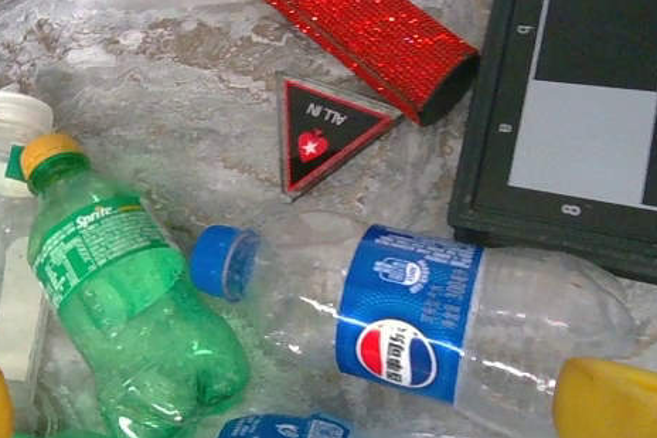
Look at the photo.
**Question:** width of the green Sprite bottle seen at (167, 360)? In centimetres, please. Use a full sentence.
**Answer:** The width across the green Sprite bottle seen at (167, 360) works out to 5.6 centimeters.

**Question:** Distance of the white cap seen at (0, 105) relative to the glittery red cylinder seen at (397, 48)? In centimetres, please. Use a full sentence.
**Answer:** Measured point to point, the glittery red cylinder seen at (397, 48) and the white cap seen at (0, 105) are 20.7 centimeters apart.

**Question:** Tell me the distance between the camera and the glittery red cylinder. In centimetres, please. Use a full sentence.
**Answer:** The camera sees the glittery red cylinder at a depth of 22.7 centimeters.

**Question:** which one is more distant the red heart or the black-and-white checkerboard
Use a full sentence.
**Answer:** From the camera's viewpoint, the farther of the red heart and the black-and-white checkerboard is the red heart.

